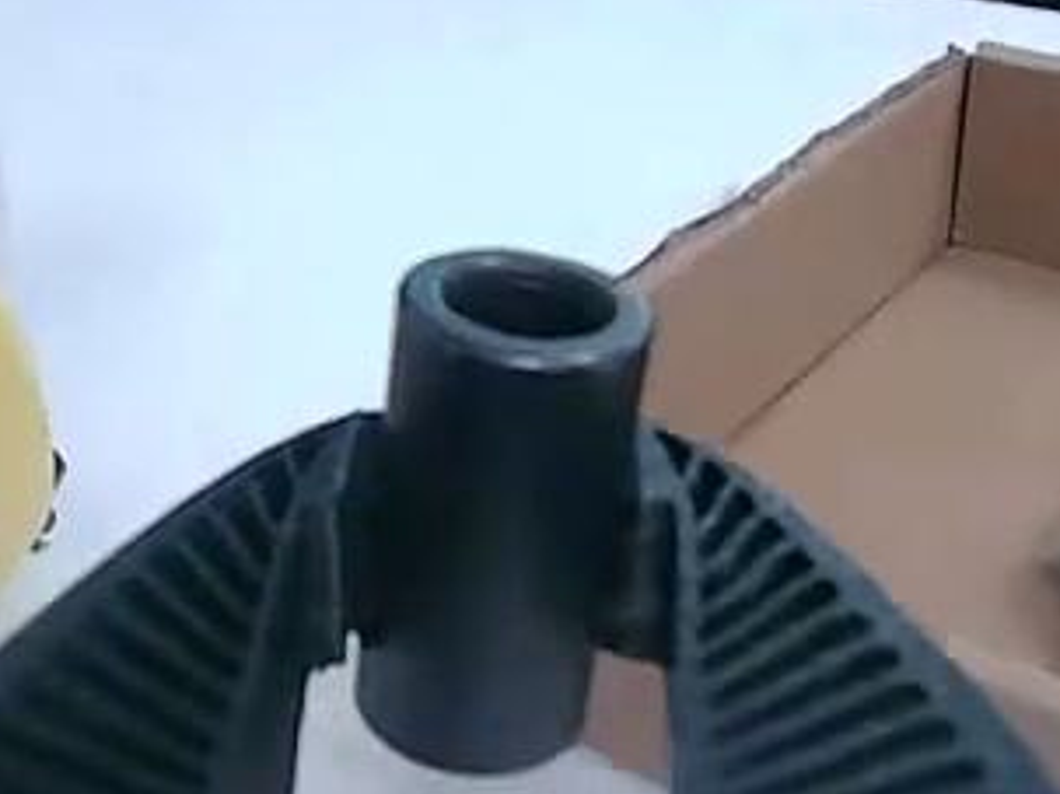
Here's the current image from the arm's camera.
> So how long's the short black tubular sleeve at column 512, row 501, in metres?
0.041 m
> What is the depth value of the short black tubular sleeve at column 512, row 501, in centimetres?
11.2 cm
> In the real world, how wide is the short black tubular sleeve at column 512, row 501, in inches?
0.7 in
